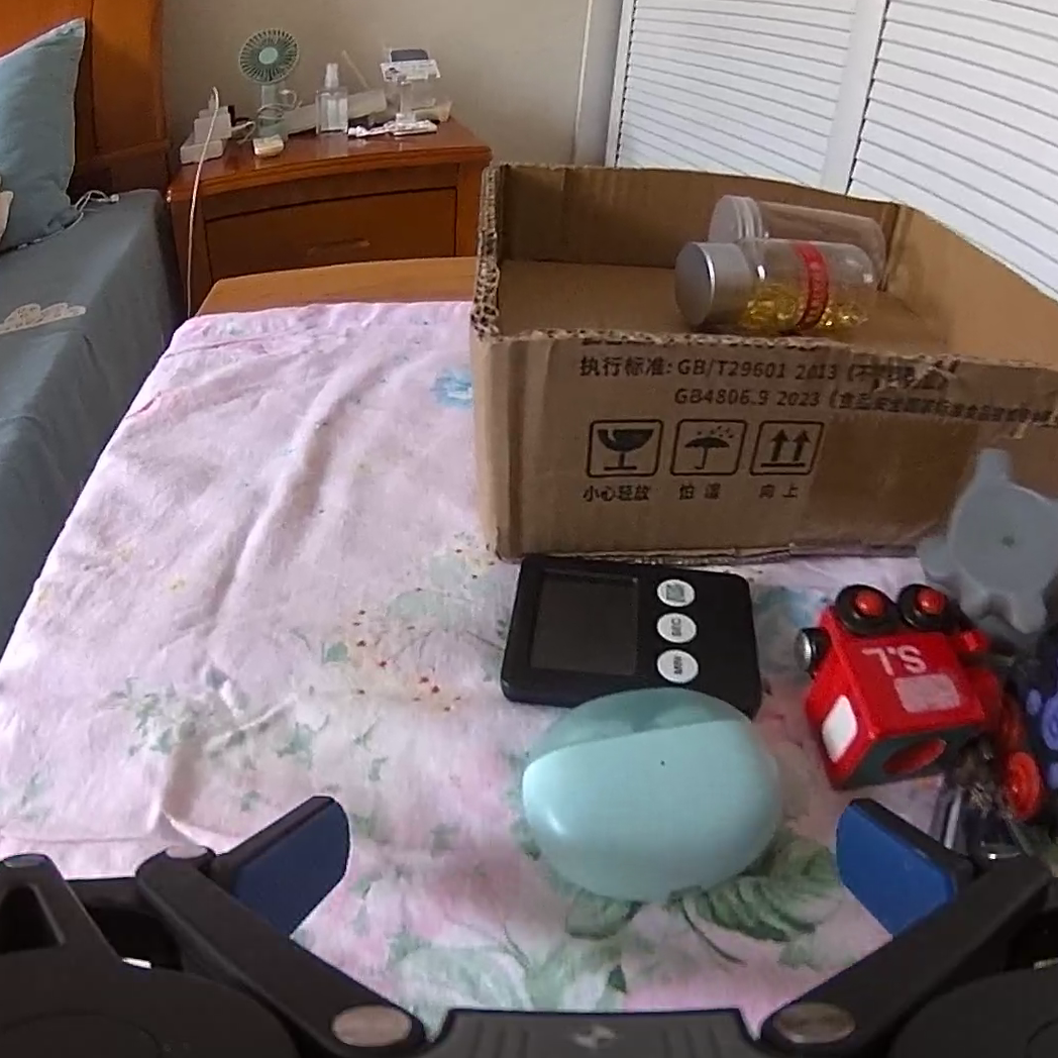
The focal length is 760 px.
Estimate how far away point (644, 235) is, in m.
0.382
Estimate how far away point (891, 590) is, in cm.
23.9
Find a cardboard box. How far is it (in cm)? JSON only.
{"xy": [627, 433], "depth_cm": 20.1}
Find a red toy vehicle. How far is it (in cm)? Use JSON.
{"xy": [902, 694], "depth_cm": 17.2}
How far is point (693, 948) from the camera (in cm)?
15.5
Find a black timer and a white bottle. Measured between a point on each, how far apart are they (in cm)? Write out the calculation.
Black timer: pixel (593, 629), depth ≈ 20.8 cm
White bottle: pixel (329, 101), depth ≈ 95.5 cm
Offset across the image ≈ 95.9 cm
Depth offset = 95.5 - 20.8 = 74.7 cm
Straight-line distance = √(offset across the image² + depth offset²) = √(95.9² + 74.7²) = 121.6 cm
